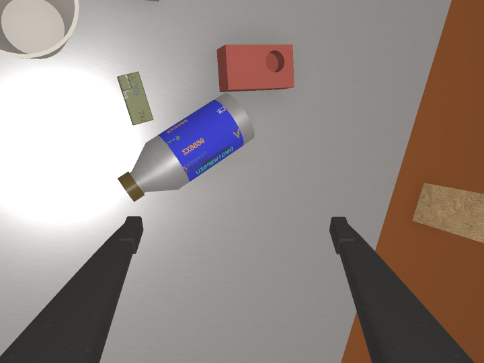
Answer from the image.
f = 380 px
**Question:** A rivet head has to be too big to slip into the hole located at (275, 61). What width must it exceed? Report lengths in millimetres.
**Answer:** 24 mm.

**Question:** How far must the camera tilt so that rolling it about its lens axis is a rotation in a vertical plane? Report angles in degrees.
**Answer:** 67 degrees.

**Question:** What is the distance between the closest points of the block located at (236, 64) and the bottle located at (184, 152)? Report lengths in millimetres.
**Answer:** 5 mm.

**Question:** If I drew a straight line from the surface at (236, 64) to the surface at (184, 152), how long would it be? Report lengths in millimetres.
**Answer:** 117 mm.

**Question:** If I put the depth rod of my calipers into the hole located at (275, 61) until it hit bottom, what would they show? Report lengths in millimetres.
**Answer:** 16 mm.

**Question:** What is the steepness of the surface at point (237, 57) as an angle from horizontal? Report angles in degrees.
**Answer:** 0 degrees.

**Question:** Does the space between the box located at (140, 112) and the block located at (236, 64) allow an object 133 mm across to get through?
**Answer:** Nope.

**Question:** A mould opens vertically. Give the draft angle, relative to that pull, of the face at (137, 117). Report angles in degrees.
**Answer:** 90 degrees.

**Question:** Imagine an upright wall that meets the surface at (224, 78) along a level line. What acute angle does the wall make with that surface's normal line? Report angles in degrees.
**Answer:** 89 degrees.

